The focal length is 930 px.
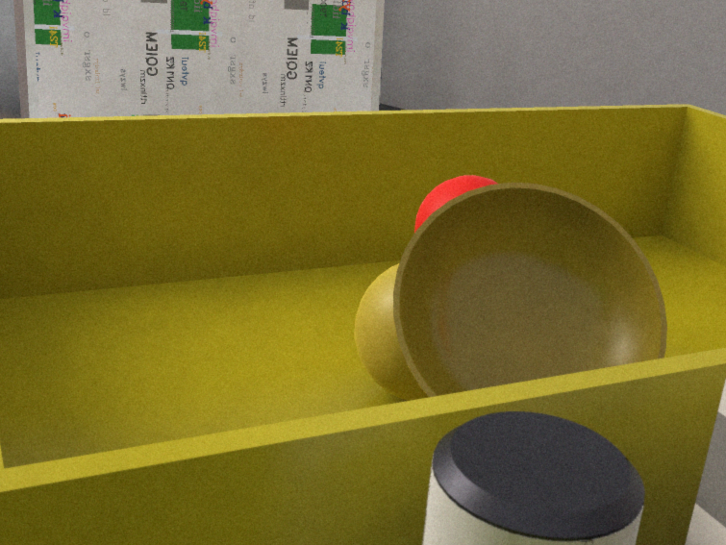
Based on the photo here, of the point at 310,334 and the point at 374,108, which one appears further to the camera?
the point at 374,108

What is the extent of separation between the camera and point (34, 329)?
22.51 inches

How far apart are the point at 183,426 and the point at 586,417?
0.797 ft

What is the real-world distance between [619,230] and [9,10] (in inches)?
57.17

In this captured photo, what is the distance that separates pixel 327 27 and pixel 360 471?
74.5 centimetres

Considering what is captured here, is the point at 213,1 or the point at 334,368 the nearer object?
the point at 334,368

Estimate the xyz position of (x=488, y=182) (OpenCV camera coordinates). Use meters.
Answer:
(0.073, -0.052, 0.536)

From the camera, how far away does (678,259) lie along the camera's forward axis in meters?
0.779

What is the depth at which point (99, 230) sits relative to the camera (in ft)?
2.030

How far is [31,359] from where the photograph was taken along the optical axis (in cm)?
53.5

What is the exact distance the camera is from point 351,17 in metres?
0.956

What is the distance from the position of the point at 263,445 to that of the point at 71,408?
0.264 metres

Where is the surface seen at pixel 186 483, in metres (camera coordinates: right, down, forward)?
(-0.048, 0.057, 0.252)

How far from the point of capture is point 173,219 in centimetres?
63.7

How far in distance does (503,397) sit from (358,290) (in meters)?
0.376

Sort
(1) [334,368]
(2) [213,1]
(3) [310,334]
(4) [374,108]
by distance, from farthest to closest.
(4) [374,108] → (2) [213,1] → (3) [310,334] → (1) [334,368]

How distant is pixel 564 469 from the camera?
22.8 cm

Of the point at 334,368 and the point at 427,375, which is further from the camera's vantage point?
the point at 334,368

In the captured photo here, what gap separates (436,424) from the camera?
28.2 centimetres

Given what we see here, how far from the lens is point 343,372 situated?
549mm

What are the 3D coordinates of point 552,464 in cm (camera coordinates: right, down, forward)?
(4.7, 4.8, 22.9)

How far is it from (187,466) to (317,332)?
34.8 centimetres

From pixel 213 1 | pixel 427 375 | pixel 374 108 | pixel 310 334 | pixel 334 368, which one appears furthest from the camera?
pixel 374 108
